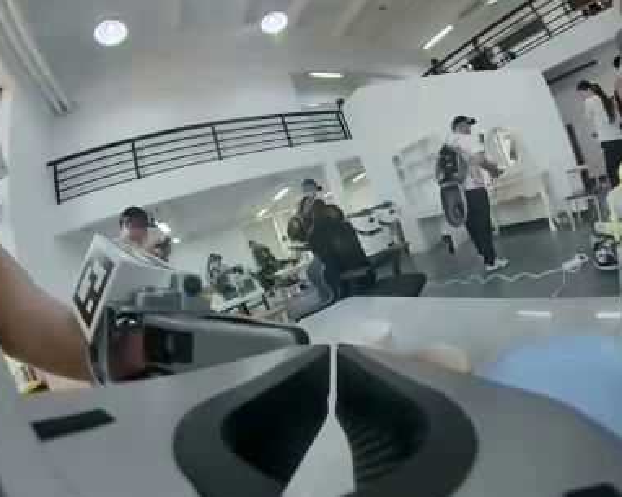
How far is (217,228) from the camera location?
21.375 ft

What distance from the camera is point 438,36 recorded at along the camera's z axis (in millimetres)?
5519

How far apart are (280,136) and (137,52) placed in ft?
11.876

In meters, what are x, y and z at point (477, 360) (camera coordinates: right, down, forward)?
(0.271, 0.193, 0.340)

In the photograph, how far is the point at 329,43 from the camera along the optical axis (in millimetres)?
5456

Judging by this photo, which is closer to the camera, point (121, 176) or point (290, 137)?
point (121, 176)

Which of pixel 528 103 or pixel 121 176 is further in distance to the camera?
pixel 121 176

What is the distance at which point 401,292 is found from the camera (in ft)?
5.189

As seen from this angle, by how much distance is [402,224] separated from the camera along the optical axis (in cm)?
435.4

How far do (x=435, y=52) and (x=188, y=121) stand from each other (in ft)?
25.530

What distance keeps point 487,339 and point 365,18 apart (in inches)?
309.60

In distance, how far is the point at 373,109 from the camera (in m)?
4.428

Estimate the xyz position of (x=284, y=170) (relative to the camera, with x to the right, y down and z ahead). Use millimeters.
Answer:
(-545, -1530, 4698)

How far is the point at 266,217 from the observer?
23.219ft

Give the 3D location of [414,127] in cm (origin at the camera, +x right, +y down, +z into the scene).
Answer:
(181.4, -212.9, 380.8)

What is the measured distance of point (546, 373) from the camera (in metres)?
0.227

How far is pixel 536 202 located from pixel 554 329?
359.3cm

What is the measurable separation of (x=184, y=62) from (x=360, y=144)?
13.819ft

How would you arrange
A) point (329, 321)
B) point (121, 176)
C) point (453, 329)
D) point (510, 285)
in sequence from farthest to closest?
point (121, 176), point (510, 285), point (329, 321), point (453, 329)

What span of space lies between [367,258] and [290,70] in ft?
17.665

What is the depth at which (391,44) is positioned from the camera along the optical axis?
6101 millimetres

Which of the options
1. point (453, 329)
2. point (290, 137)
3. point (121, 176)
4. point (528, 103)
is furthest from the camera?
point (290, 137)

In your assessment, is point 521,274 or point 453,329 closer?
point 453,329
